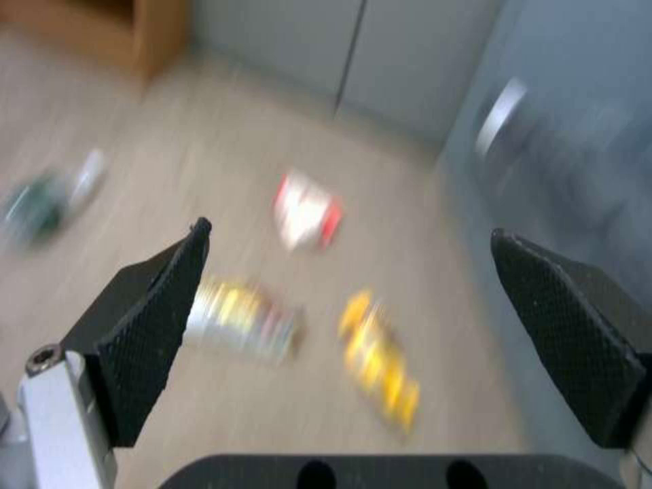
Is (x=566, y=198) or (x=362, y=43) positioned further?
(x=362, y=43)

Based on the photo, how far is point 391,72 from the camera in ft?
3.610

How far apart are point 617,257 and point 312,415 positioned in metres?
0.433

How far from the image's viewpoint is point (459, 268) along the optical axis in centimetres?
80.8

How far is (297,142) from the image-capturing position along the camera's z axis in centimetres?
93.5

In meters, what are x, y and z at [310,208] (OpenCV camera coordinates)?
(-0.034, -0.057, 0.705)

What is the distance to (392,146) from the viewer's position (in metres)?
1.141

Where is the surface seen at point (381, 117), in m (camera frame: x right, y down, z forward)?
(0.193, -0.338, 1.170)

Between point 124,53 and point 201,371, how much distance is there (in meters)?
0.733

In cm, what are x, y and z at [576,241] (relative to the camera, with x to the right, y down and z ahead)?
(37.4, -0.3, 48.9)

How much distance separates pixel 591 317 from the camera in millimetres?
79

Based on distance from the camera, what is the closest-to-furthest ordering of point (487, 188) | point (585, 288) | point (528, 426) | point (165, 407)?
1. point (585, 288)
2. point (165, 407)
3. point (528, 426)
4. point (487, 188)

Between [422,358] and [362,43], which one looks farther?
[362,43]

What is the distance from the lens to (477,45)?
40.82 inches

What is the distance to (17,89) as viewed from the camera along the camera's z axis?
69.2 centimetres

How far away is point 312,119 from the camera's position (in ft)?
3.460

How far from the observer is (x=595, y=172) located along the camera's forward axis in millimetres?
506

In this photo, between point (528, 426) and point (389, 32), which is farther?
point (389, 32)

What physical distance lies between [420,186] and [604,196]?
56.7 centimetres

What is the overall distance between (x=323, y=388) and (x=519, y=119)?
22.73 inches

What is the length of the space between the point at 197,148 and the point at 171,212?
0.648 ft

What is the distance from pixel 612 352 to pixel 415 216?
2.768ft

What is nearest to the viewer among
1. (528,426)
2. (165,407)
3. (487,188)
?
(165,407)
